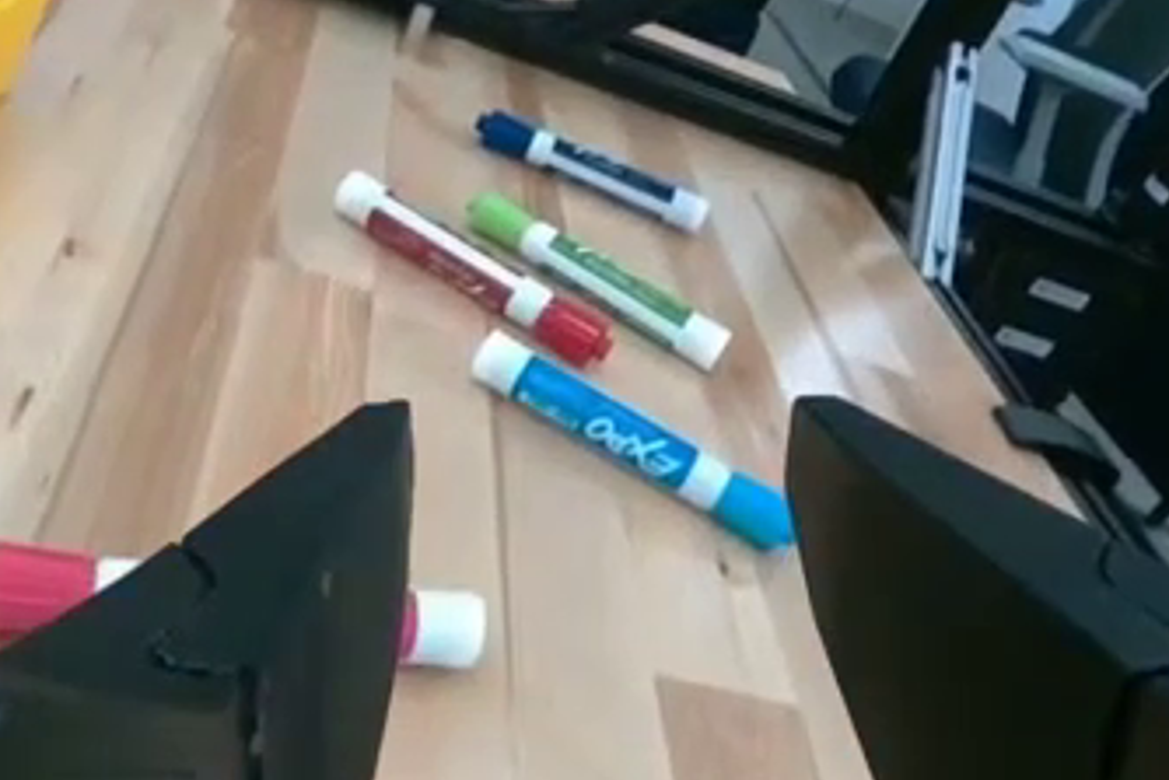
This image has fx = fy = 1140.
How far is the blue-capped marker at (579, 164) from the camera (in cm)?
56.5
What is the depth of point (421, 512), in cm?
33.0
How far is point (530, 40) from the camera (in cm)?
68.3
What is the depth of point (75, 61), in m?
0.473
